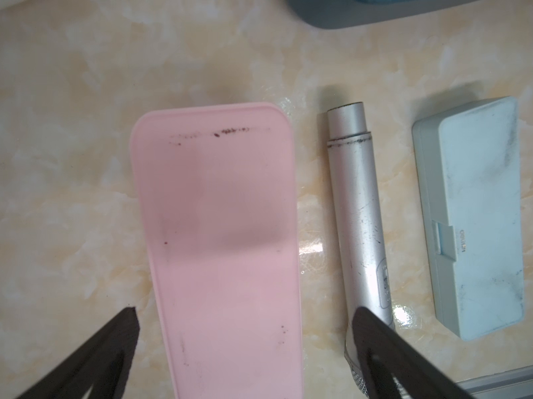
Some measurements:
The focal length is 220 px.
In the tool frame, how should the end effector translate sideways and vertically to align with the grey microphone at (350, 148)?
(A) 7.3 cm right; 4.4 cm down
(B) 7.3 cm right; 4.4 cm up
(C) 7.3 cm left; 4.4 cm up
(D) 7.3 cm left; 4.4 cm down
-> B
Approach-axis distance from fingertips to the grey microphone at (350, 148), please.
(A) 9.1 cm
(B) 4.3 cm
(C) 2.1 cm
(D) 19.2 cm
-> A
